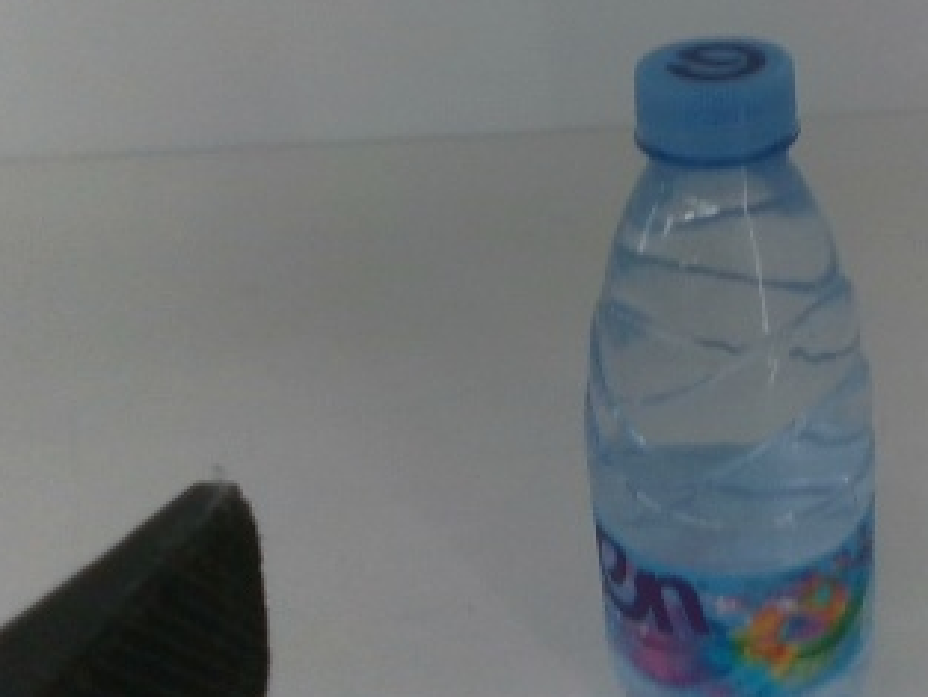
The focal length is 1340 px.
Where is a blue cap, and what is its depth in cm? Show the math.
Position in the image: (713, 81)
Endpoints: (638, 102), (793, 102)
Span in the image = 793 − 638 = 155 px
Real span ≈ 2.9 cm
Depth = focal length × real span / span in the image = 1340 × 2.9 / 155 = 25.1 cm
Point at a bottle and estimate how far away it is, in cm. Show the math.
Position in the image: (727, 390)
Endpoints: (587, 404), (869, 390)
Span in the image = √((869 − 587)² + (404 − 390)²) = 282 px
Real span ≈ 6.0 cm
Depth = focal length × real span / span in the image = 1340 × 6.0 / 282 = 28.5 cm
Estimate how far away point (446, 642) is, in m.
0.36
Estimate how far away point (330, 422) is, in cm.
44.5
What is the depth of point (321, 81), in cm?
64.8
